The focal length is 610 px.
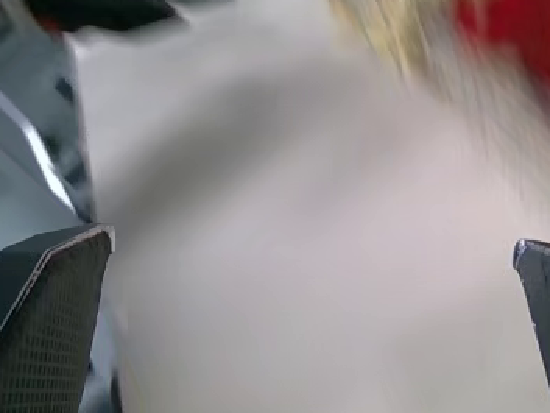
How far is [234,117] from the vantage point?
385 mm

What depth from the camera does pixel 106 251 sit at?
0.10 meters

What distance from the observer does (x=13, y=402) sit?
0.212ft

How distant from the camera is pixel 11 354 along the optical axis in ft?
0.21

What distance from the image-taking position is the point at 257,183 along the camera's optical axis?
338 mm

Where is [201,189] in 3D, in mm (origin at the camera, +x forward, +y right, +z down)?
(360, -43, -10)

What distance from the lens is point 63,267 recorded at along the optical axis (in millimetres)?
80

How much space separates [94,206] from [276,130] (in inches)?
5.51

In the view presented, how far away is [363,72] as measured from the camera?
34.6 centimetres

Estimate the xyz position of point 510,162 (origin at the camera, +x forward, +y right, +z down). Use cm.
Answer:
(25.9, 10.0, -1.9)

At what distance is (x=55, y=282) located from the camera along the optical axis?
3.03 inches

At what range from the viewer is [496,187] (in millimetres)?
256

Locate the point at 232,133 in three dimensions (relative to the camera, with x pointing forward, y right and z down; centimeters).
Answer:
(37.6, -2.6, -4.5)
